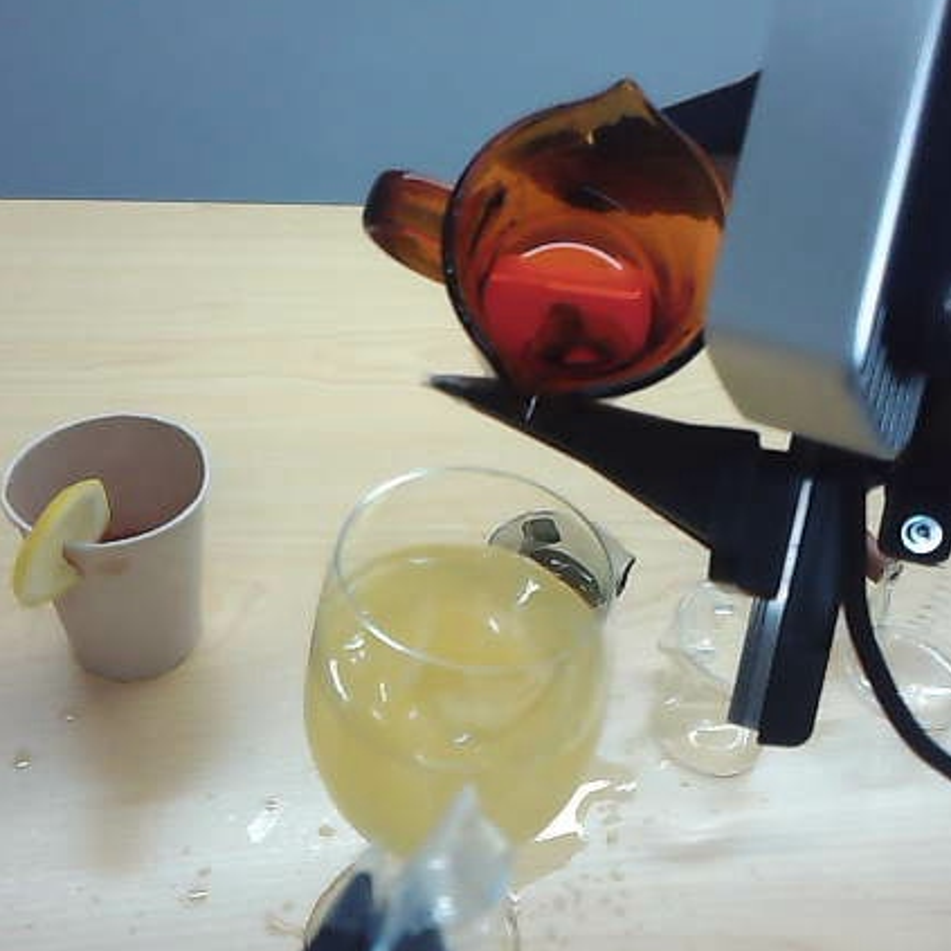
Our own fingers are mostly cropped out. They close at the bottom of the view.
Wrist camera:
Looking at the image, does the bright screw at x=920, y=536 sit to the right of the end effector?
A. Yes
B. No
A
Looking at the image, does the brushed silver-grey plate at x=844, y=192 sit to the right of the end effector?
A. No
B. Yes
B
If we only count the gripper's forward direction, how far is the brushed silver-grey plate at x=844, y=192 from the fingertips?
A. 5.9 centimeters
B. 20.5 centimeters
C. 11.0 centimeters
A
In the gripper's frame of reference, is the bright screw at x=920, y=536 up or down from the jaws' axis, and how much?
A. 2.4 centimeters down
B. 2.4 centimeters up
A
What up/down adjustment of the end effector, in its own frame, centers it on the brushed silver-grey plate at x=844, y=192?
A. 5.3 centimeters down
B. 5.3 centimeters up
B
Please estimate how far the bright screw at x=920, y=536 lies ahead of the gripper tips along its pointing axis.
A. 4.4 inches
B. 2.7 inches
A
